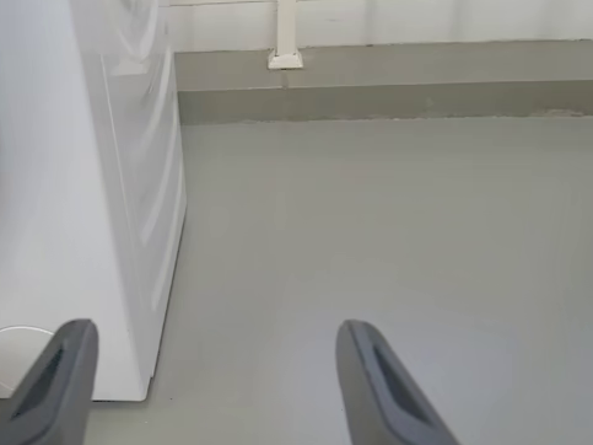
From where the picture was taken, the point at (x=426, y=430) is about 0.085 metres away.
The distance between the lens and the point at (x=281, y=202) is 0.989 metres.
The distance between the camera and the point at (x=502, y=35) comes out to 1.418 metres.
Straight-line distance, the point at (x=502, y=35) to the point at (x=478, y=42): 0.052 metres.
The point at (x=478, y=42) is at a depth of 1.423 metres.
